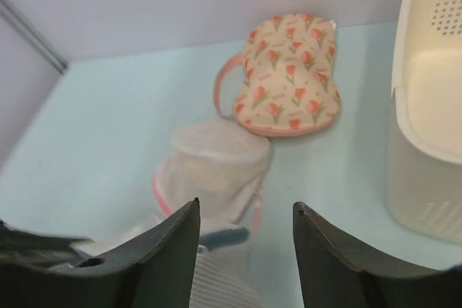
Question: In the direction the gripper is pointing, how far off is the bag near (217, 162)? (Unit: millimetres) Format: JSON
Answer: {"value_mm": 197}

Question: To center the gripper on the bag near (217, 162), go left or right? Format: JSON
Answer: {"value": "left"}

